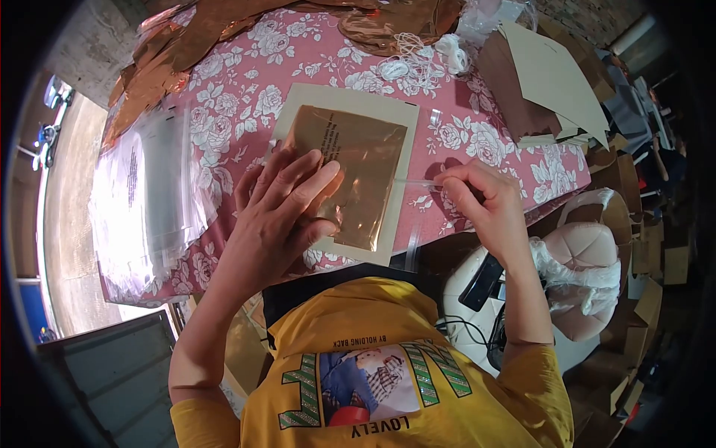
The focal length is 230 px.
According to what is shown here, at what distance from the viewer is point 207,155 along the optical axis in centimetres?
23.6

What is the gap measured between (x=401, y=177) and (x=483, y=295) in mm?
512

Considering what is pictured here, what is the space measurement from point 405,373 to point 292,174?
0.220m

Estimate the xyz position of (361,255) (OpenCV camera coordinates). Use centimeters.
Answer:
(0.0, 4.0, 23.5)

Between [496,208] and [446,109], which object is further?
[446,109]

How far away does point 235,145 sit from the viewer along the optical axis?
0.243 meters

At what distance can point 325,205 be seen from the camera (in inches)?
9.49

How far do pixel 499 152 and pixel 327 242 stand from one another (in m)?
0.249

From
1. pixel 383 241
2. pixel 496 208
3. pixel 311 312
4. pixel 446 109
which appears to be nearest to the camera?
pixel 496 208

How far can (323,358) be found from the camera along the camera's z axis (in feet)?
0.667

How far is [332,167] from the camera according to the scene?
0.712 ft

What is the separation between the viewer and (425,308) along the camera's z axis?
0.431 metres

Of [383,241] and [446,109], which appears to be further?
[446,109]

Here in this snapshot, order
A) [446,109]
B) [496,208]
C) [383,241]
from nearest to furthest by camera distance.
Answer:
[496,208] → [383,241] → [446,109]

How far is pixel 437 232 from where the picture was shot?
0.245 meters

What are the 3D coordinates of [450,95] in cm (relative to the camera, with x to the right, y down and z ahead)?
(12.0, -16.4, 26.4)

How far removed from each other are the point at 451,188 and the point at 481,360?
0.655 meters

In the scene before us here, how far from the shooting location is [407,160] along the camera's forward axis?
0.250 meters

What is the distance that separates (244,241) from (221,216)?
0.232ft

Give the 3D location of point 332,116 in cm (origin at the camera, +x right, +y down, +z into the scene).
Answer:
(-3.4, -11.4, 24.4)

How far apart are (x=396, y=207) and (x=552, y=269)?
0.636 m

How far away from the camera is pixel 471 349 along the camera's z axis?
558mm
